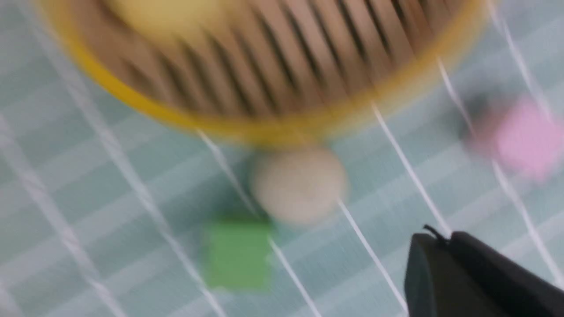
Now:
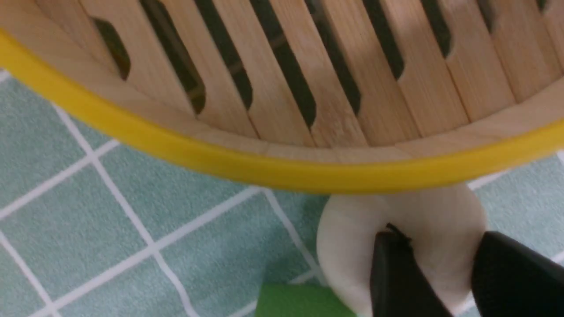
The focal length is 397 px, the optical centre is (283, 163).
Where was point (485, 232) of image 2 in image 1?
on the gripper
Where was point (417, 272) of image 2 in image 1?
on the gripper
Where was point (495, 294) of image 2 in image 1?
on the gripper
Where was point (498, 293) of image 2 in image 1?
on the gripper
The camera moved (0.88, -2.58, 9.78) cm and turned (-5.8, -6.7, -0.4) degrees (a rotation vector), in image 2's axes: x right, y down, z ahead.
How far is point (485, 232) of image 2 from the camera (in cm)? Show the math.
Same point in image 1: it moves with the camera, so can't triangulate
Depth by eye ≈ 11.3 cm
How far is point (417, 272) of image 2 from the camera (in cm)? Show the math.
Same point in image 1: it moves with the camera, so can't triangulate
Depth by eye ≈ 9.4 cm
